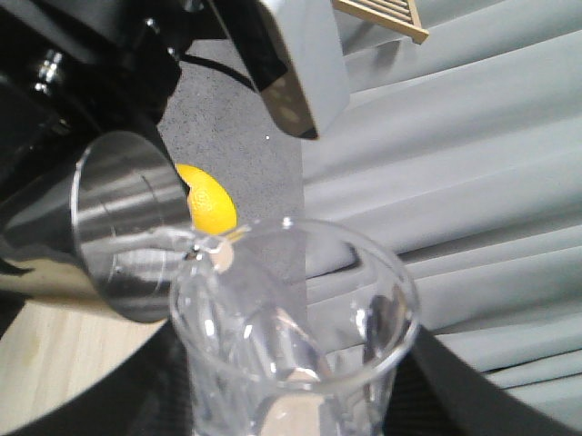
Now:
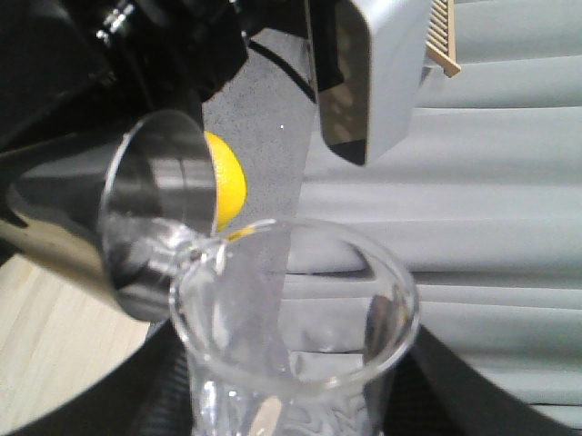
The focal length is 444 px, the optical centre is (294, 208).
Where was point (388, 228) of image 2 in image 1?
[397, 208]
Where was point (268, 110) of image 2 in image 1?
[249, 125]
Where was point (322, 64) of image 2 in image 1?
moved
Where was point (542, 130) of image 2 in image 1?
[525, 71]
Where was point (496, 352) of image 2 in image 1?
[535, 304]
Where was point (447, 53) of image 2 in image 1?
[411, 21]
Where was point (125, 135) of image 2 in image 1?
moved
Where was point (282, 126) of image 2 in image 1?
[268, 137]
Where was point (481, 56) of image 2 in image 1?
[447, 15]
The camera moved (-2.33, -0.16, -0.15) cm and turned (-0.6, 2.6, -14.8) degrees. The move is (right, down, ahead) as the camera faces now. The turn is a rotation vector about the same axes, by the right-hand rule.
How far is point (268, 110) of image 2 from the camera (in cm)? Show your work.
In image 1: (249, 125)
Lens distortion: small
Without the rotation = (249, 125) rotated by (0.6, -2.6, 14.8) degrees = (252, 108)
Parallax in x = 252 - 268 = -16 px
Pixels from centre = 252 - 294 = -42 px
Depth = (focal length * move right - pixels from centre * move ahead) / parallax = (444 * (-2.33) - (-42) * (-0.15)) / (-16) = (-1034.52 - 6.3) / (-16) = -1040.82 / (-16) = 65.1 cm
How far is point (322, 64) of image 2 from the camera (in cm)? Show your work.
In image 1: it moved, so can't triangulate
Depth by eye ~ 13.9 cm
